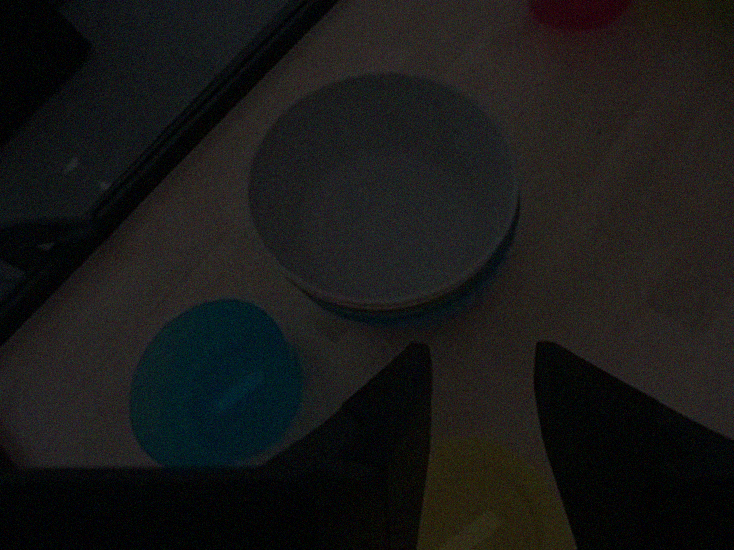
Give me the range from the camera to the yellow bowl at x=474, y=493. 32.1 centimetres
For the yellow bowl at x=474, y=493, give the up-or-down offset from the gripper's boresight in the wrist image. Down 18.4 centimetres
